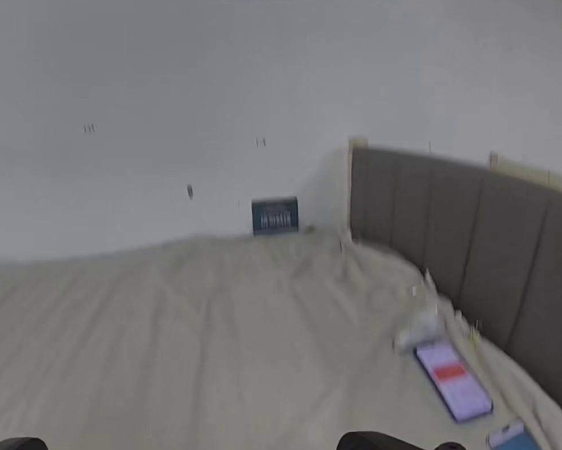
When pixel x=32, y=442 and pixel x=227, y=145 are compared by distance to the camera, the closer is pixel x=32, y=442.
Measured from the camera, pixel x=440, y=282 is 67.9 cm away.
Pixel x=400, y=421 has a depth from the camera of 38.1 cm.
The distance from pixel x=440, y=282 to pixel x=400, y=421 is 37.8 cm.
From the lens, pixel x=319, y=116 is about 120.0 cm away.
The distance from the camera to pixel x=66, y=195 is 103.0 cm.
